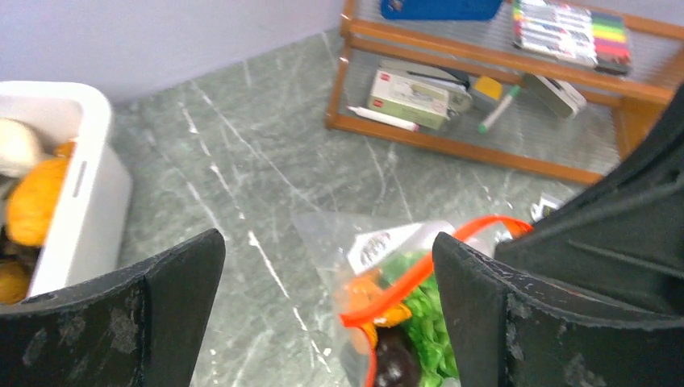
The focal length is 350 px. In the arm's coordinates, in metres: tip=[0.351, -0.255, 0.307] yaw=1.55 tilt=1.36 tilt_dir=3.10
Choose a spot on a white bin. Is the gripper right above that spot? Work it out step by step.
White bin: pixel (64, 109)
Where the gripper would land: (313, 324)
Offset right in the picture ≈ -0.269 m
Offset up in the picture ≈ 0.187 m
Picture right, in the arm's axes = (cos(yaw), sin(yaw)) = (cos(1.55), sin(1.55)) = (0.021, 1.000)
Picture up, in the arm's axes = (-sin(yaw), cos(yaw)) = (-1.000, 0.021)
Move = offset right · picture right + offset up · picture up = -0.269 · (0.021, 1.000) + 0.187 · (-1.000, 0.021) = (-0.193, -0.265) m
Goal = tip + move = (0.351, -0.255) + (-0.193, -0.265) = (0.158, -0.520) m
Length of the move = √((-0.193)² + (-0.265)²) = 0.328 m
Lined up (within 0.02 m)? 0.328 ≥ 0.02, so no
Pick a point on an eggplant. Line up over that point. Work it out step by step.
Eggplant: pixel (398, 363)
Where the gripper would land: (313, 324)
Offset right in the picture ≈ 0.063 m
Offset up in the picture ≈ -0.045 m
Picture right, in the arm's axes = (cos(yaw), sin(yaw)) = (cos(1.55), sin(1.55)) = (0.021, 1.000)
Picture up, in the arm's axes = (-sin(yaw), cos(yaw)) = (-1.000, 0.021)
Move = offset right · picture right + offset up · picture up = 0.063 · (0.021, 1.000) + (-0.045) · (-1.000, 0.021) = (0.046, 0.062) m
Goal = tip + move = (0.351, -0.255) + (0.046, 0.062) = (0.397, -0.193) m
Length of the move = √(0.046² + 0.062²) = 0.077 m
Lined up before the move (within 0.02 m)? 0.077 ≥ 0.02, so no
